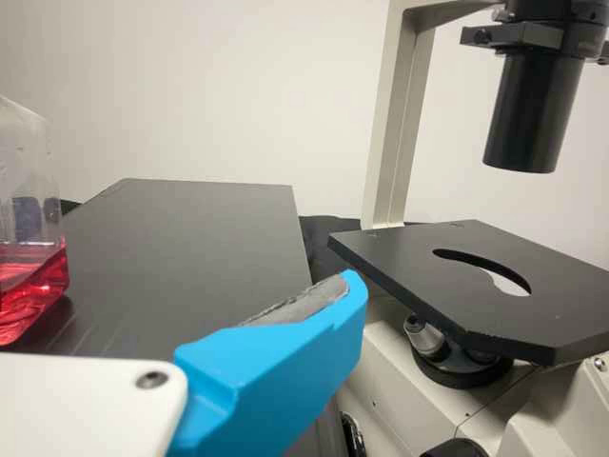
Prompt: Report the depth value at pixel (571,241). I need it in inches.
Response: It's about 43.1 in away.

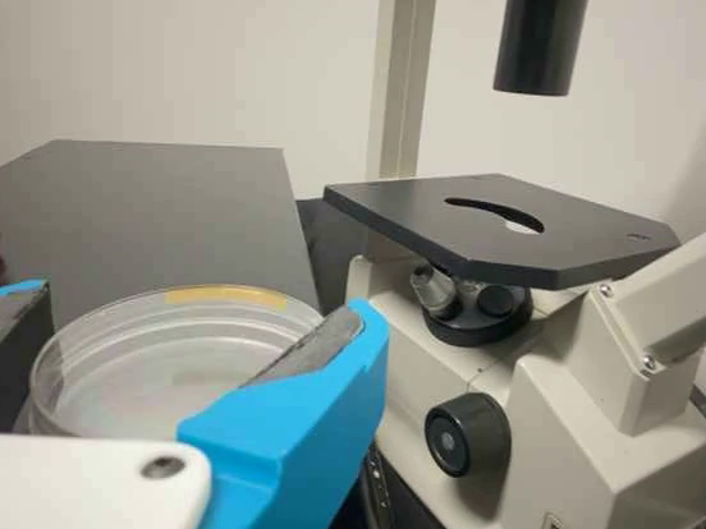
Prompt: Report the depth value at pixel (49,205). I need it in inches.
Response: It's about 15.8 in away.

